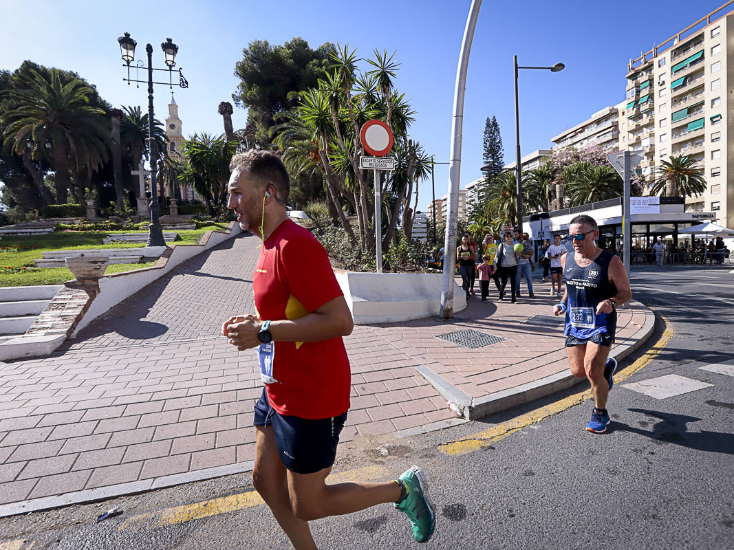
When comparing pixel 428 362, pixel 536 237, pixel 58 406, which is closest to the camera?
pixel 58 406

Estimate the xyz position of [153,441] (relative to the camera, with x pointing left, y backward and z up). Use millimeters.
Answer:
(1737, -3141, -1349)

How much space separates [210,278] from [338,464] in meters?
10.3

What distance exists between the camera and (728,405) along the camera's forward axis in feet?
11.8

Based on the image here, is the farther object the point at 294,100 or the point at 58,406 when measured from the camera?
the point at 294,100

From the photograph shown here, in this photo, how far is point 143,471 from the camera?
2.74 m

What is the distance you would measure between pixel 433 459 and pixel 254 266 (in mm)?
13217

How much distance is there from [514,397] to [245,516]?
2613 millimetres

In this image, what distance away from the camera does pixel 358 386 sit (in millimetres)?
4211

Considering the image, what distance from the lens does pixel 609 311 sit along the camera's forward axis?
3.15 metres

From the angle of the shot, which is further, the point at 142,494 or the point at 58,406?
the point at 58,406

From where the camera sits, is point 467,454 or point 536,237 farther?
point 536,237

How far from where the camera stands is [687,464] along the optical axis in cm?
269

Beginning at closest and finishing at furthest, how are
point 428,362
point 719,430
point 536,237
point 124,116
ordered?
point 719,430 → point 428,362 → point 536,237 → point 124,116

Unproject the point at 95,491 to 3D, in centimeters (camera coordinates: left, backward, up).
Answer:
(178, -253, -142)

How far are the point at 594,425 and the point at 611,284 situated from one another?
46.7 inches

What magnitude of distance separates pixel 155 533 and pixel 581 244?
12.4 ft

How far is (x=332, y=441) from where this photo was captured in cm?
170

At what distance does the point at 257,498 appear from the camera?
8.13 feet

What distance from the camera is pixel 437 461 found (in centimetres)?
284

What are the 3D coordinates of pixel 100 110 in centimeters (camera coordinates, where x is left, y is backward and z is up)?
(2260, -3271, 1397)

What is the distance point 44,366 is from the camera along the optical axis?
16.8 feet

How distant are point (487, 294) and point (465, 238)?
165 cm
